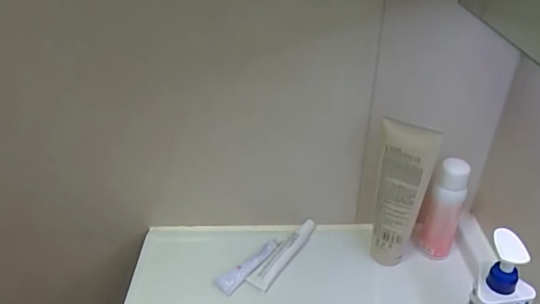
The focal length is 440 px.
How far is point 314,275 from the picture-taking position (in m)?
0.608

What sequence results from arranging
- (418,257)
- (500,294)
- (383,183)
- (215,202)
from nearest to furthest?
(500,294), (383,183), (418,257), (215,202)

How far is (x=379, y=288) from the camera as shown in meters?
0.600

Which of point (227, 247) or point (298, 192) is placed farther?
point (298, 192)

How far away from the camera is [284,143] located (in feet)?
2.127

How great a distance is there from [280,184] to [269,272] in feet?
0.534

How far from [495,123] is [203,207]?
45.5 centimetres

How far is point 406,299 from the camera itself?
1.908 ft

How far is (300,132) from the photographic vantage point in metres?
0.633

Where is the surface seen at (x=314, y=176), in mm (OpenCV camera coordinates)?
(73, 40, 717)

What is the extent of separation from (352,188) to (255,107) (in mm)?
287

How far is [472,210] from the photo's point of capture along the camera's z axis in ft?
2.251

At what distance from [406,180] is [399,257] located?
0.456 ft

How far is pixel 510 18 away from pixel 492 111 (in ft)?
0.424

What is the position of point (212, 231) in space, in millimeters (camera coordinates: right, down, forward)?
(-88, 122, 673)

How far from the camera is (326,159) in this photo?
70.0 centimetres

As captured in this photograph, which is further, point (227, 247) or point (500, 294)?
point (227, 247)

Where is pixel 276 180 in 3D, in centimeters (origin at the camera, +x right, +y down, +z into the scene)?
(1.1, 4.7, 71.5)

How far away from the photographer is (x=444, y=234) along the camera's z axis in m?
0.647

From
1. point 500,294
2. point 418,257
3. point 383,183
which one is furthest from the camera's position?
point 418,257

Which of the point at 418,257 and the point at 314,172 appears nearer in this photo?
the point at 418,257

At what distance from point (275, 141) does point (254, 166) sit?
0.225 feet

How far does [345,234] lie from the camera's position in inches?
26.53
